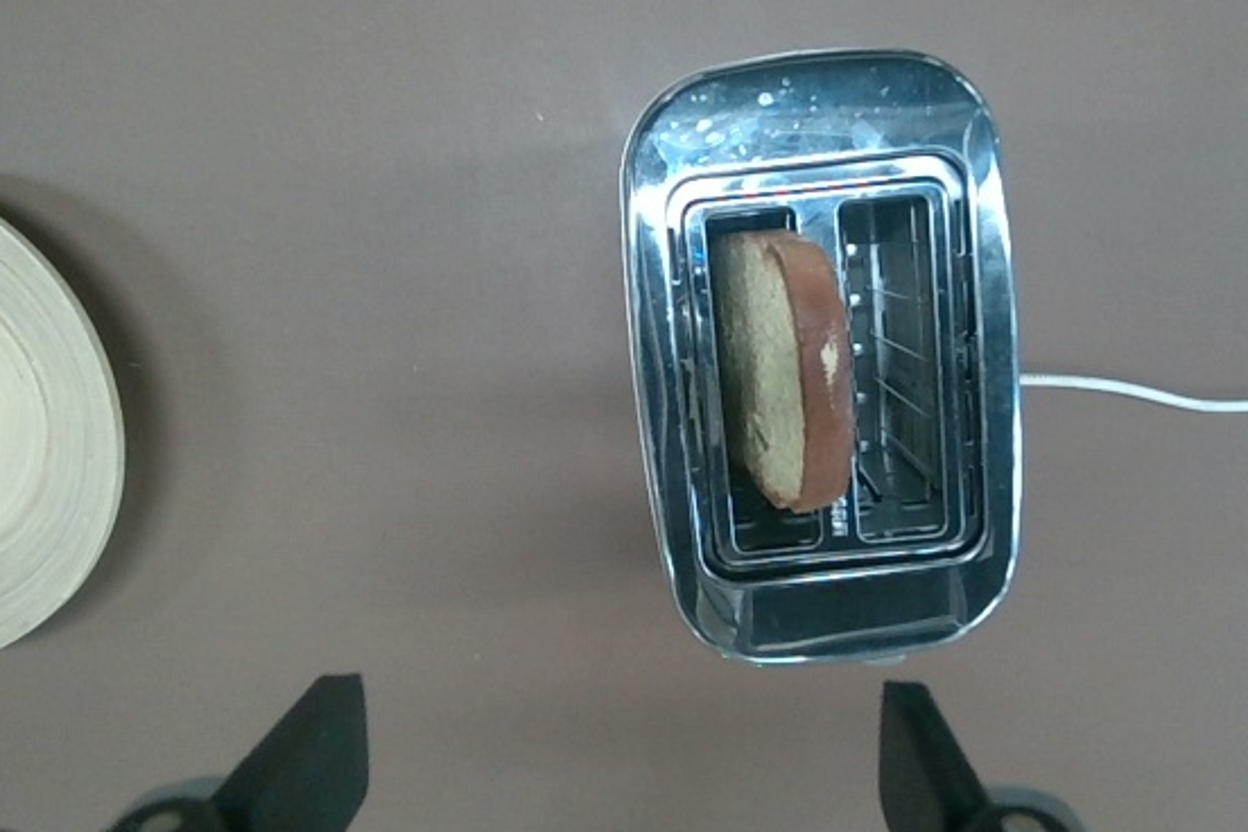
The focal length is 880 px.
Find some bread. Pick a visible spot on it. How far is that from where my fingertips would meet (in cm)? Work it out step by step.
Where the fingertips would meet: at (633, 702), depth ≈ 16.4 cm
Bread: at (783, 328), depth ≈ 31.3 cm
Forward = object depth - fingertip depth = 31.3 - 16.4 = 14.9 cm
Right of the fingertips ≈ 4.4 cm
Down from the fingertips ≈ -7.9 cm
Straight-line distance = √(forward² + right² + down²) = √(14.9² + 4.4² + (-7.9)²) = 17.4 cm
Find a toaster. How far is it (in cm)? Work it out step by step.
Pixel: (862, 152)
Edge pixels: (803, 55), (846, 659)
Size in the image = √((846 - 803)² + (659 - 55)²) = 606 px
True size ≈ 24.8 cm
Distance = focal length · true size / size in the image = 880 · 24.8 / 606 = 36.0 cm
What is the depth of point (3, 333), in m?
0.512
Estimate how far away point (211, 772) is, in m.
0.576
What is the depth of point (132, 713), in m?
0.570
